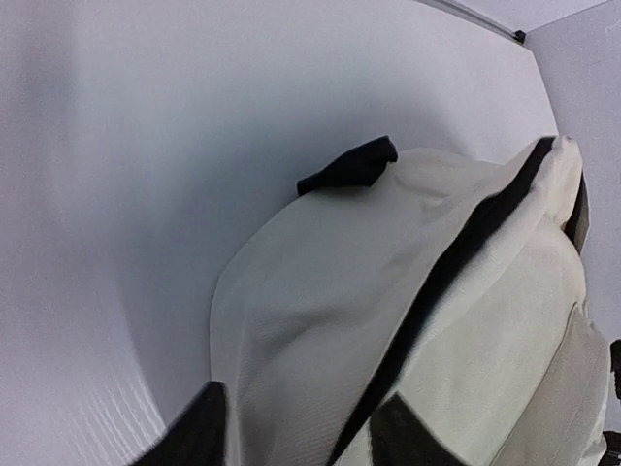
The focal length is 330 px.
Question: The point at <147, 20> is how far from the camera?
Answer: 15.3 centimeters

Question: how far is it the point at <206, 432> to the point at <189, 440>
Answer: 0.7 centimeters

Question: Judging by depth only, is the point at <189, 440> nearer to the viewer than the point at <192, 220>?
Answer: yes

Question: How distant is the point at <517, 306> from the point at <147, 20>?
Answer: 26.1 centimeters

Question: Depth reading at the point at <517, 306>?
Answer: 14.6 centimeters

